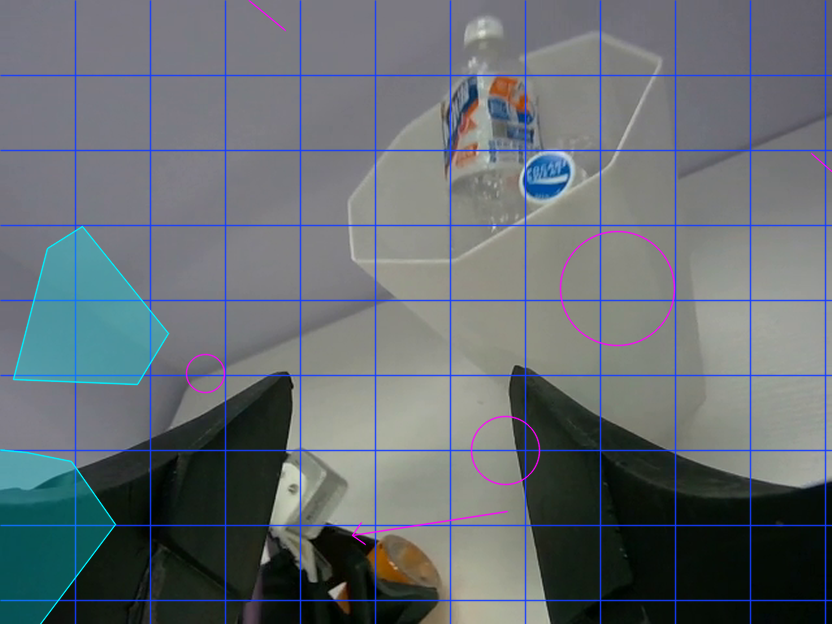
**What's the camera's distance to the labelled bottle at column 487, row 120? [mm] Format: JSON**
{"answer_mm": 351}

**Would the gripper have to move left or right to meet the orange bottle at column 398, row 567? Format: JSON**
{"answer": "left"}

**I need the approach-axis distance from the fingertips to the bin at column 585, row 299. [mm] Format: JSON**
{"answer_mm": 114}

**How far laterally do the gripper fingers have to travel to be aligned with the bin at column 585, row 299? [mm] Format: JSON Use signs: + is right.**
{"right_mm": 101}

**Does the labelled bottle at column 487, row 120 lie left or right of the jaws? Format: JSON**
{"answer": "right"}

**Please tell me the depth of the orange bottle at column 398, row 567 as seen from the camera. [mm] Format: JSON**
{"answer_mm": 397}

